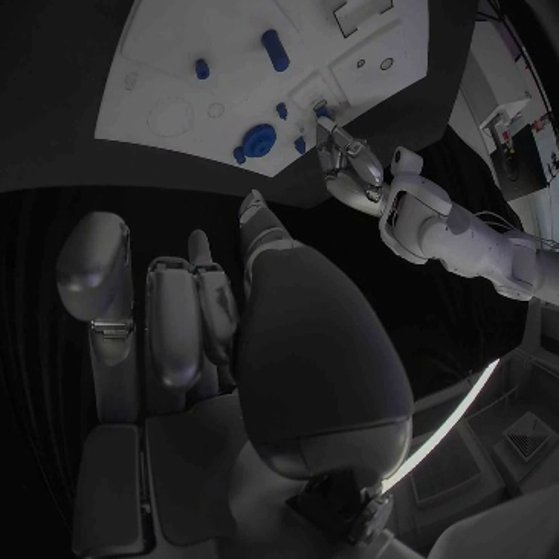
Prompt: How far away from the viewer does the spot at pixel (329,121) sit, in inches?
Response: 11.8 in

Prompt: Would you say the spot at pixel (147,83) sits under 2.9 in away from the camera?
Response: No

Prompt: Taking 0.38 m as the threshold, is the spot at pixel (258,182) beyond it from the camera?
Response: Yes

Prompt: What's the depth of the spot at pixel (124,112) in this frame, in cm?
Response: 16.0 cm

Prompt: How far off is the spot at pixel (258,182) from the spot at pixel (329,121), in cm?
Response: 24.6 cm

